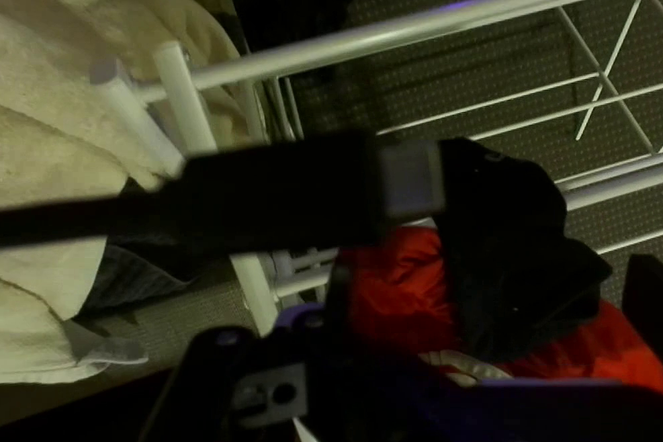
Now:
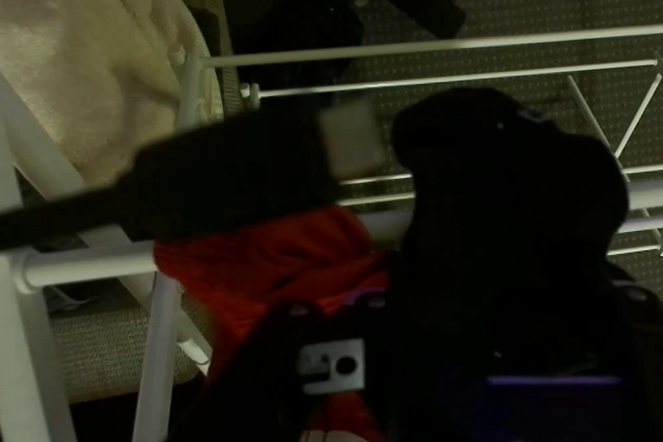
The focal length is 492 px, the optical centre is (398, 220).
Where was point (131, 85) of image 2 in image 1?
hidden
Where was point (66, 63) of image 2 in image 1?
hidden
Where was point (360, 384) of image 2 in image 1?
on the gripper
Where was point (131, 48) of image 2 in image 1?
hidden
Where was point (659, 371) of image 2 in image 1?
on the gripper
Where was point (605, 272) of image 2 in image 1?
on the gripper
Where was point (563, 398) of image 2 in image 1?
on the gripper
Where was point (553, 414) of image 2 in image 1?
on the gripper
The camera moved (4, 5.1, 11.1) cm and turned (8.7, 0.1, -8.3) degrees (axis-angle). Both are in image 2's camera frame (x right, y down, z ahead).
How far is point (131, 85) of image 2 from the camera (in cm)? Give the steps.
Match in image 1: hidden, so can't triangulate
Depth ≈ 47.8 cm
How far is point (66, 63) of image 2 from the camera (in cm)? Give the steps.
Match in image 1: hidden, so can't triangulate
Depth ≈ 41.1 cm
